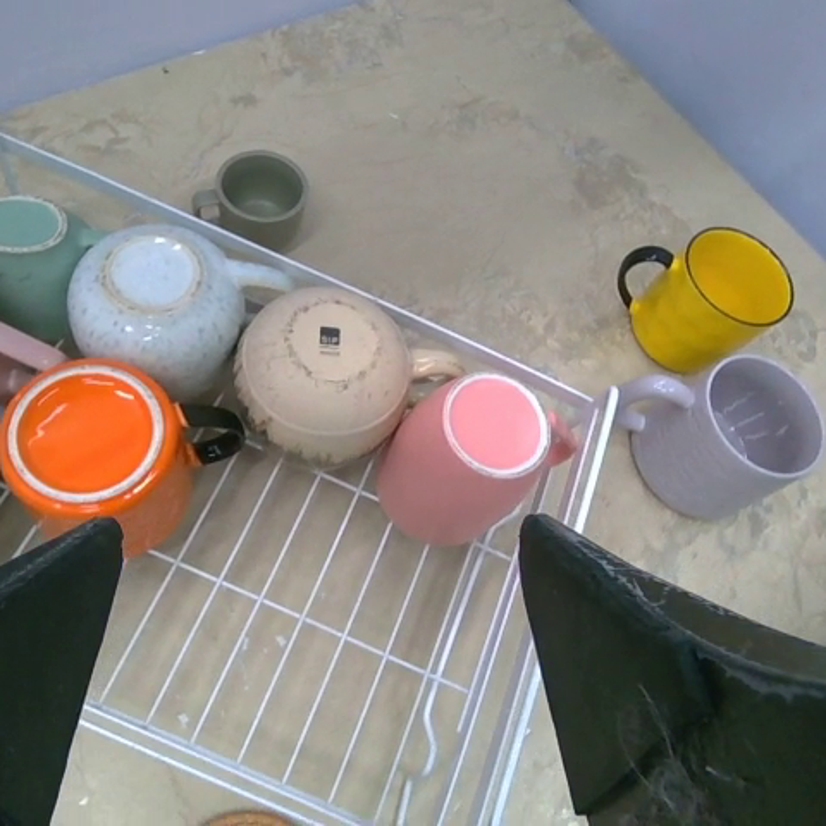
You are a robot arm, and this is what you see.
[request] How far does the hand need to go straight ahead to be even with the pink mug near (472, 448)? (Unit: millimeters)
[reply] About 127 mm, forward only.
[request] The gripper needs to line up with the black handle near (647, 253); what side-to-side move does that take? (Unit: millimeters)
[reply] Looks like 230 mm right.
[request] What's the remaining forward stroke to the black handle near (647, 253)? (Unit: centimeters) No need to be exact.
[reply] It's 35 cm.
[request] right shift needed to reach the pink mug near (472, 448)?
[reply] yes
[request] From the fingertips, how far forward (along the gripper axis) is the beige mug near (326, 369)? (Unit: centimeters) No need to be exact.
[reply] Approximately 17 cm.
